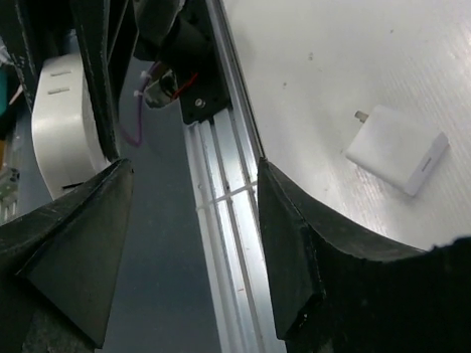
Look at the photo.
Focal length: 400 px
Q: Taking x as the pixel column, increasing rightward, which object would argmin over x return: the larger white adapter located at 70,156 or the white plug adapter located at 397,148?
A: the larger white adapter
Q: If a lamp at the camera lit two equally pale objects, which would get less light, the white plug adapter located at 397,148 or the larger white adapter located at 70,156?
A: the white plug adapter
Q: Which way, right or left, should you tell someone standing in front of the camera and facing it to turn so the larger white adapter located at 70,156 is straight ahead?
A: right
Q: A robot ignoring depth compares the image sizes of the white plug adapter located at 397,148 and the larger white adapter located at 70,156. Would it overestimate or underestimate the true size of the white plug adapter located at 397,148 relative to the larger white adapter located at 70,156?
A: underestimate
